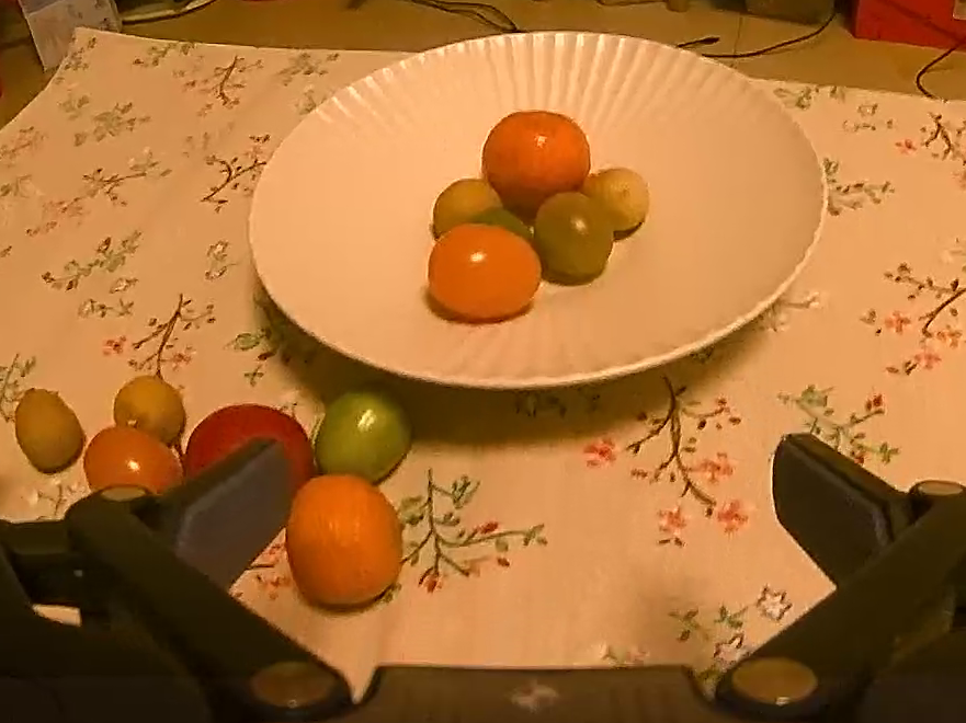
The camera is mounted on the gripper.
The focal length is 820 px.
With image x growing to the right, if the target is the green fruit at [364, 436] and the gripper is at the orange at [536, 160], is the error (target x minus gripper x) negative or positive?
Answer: negative
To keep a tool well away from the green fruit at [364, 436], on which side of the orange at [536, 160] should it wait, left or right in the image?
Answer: right
